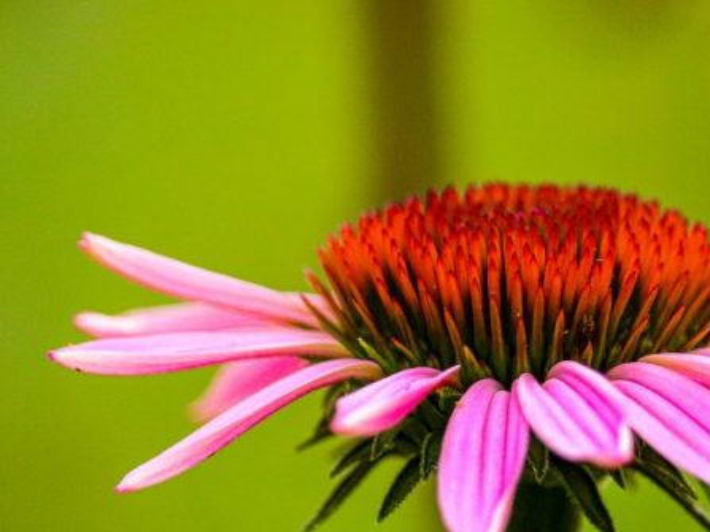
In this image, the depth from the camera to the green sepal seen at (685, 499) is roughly 132 mm.
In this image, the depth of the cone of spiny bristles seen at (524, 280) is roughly 141 mm.
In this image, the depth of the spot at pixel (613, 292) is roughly 145 mm.
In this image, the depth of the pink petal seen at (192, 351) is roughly 141 mm.
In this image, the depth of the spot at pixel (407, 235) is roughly 146 mm.
